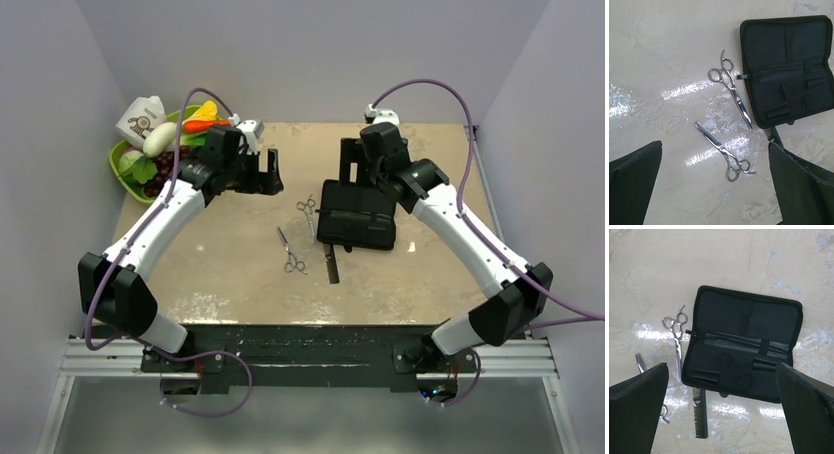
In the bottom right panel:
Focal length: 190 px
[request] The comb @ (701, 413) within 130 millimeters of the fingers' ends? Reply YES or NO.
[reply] NO
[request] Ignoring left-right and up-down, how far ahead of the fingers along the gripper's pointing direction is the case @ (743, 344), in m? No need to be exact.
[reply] About 0.17 meters along the axis.
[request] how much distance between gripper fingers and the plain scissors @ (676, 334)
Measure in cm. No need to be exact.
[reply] The gap is 28 centimeters.
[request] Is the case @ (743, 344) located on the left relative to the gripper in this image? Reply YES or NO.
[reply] NO
